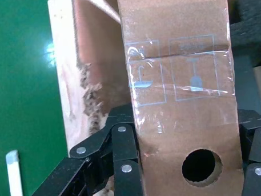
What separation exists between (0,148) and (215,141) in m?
1.444

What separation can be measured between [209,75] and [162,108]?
2.9 centimetres

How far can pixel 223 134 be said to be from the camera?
124 mm

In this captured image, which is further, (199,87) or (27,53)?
(27,53)

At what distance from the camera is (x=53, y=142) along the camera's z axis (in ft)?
4.110

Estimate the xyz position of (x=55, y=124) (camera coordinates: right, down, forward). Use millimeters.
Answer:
(-359, 129, 1250)

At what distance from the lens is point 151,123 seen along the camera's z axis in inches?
4.96

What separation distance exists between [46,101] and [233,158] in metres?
1.230

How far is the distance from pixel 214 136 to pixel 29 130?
4.289ft

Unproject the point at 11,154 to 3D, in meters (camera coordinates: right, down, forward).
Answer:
(-0.590, 0.282, 1.312)

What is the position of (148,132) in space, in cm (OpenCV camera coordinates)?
(0.9, 1.8, 12.7)

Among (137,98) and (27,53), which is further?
(27,53)

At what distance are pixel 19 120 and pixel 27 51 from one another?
0.352 meters

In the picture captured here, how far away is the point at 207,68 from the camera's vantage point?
0.399 feet

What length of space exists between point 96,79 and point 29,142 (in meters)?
1.118

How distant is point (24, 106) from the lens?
4.312 ft

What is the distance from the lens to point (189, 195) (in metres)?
0.127

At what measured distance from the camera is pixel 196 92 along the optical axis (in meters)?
0.123

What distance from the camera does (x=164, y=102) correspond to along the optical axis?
12.5cm

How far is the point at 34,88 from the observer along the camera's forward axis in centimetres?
129.0

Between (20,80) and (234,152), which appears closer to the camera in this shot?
(234,152)
